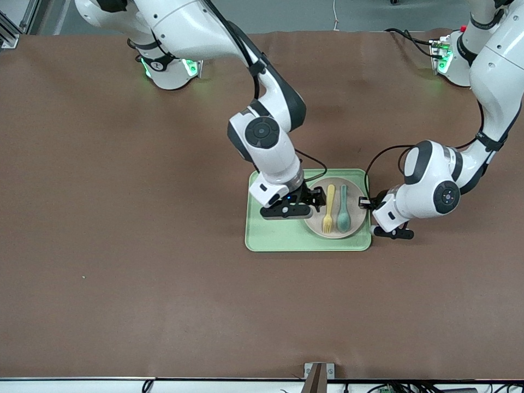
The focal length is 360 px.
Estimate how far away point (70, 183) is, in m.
1.180
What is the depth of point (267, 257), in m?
1.083
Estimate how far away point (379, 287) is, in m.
1.044
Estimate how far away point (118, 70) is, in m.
1.340
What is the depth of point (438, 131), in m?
1.228
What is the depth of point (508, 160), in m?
1.183
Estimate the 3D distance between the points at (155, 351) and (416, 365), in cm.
71.2
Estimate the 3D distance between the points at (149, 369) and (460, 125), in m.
1.217
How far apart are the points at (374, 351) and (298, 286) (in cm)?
27.3
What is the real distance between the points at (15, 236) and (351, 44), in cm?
129.3
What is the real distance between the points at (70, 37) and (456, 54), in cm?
143.8
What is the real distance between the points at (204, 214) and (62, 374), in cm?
56.3
